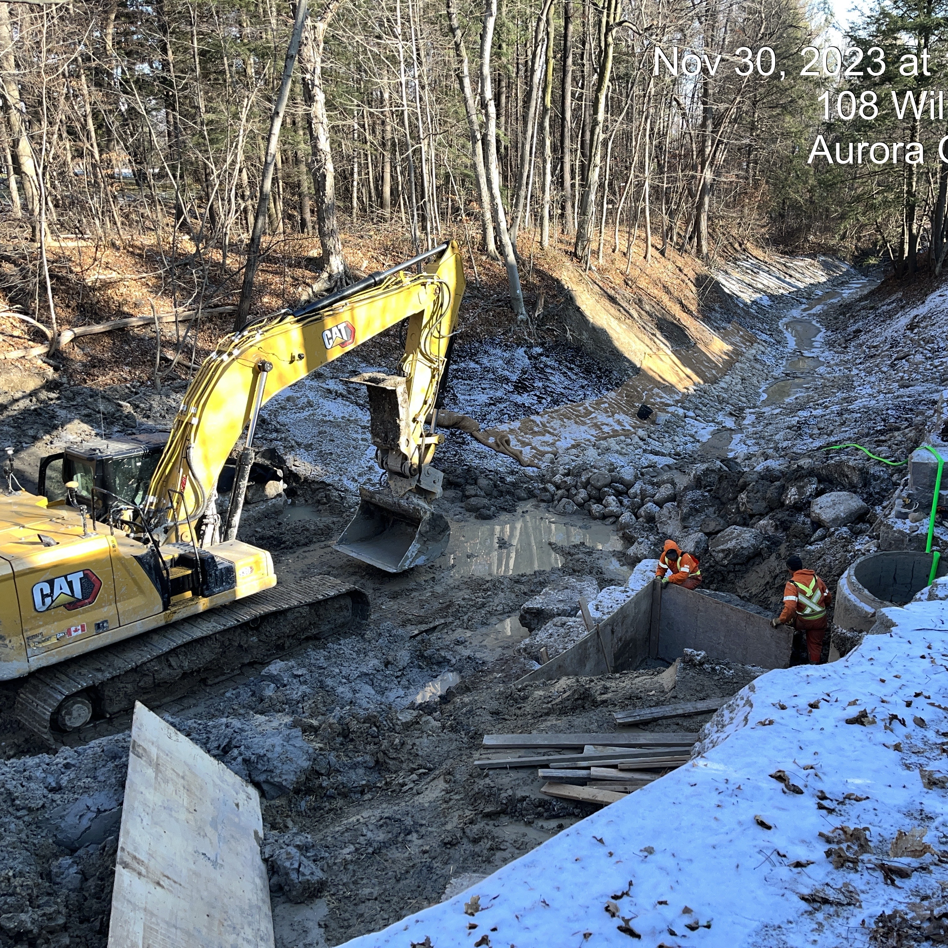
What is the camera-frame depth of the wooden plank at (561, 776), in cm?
582.8
